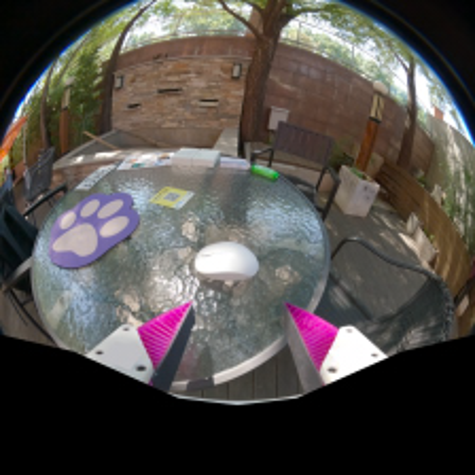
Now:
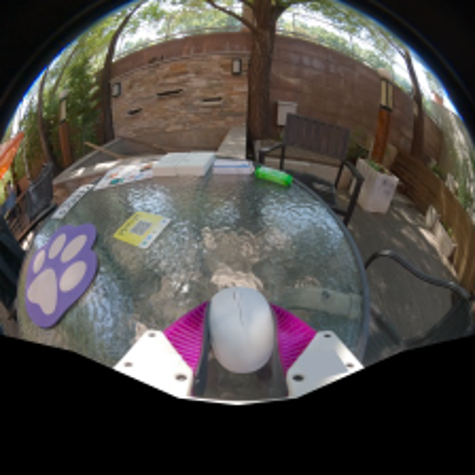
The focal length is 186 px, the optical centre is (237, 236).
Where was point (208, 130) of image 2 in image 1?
[202, 129]
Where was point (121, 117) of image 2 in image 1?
[120, 110]
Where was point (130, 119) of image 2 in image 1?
[128, 113]
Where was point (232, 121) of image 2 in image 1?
[225, 123]
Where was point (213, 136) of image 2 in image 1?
[206, 136]
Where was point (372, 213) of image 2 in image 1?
[351, 216]
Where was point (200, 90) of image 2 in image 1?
[199, 90]
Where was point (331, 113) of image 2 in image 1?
[321, 121]
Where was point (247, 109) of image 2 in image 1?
[241, 112]
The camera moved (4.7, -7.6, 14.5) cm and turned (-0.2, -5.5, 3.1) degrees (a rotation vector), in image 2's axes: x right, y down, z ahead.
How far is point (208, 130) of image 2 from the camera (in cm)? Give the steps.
Same point in image 1: (202, 129)
Lens distortion: too large to triangulate
Estimated depth ≈ 273.8 cm
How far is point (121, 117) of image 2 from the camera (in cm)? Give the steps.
Same point in image 1: (120, 110)
Lens distortion: too large to triangulate
Estimated depth ≈ 243.0 cm
